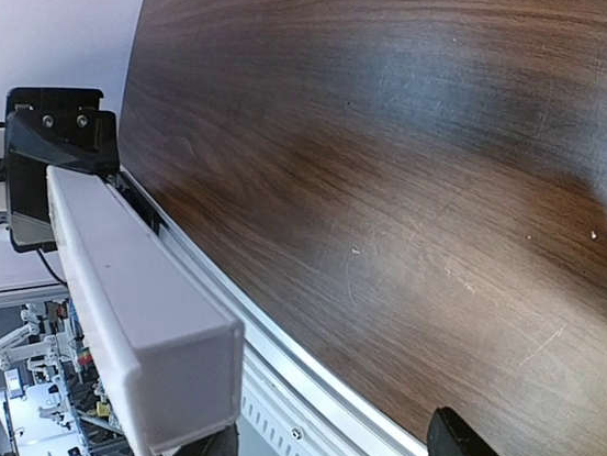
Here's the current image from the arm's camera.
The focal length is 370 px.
(1) How far off is the remote control from whoever took this picture? Answer in cm.
Solution: 5.9 centimetres
(2) How far do I shift left or right to line up with the remote control? Answer in cm.
Solution: 3.5 centimetres to the left
(3) Based on the hand-eye camera, up or down to aim at the remote control?
Solution: up
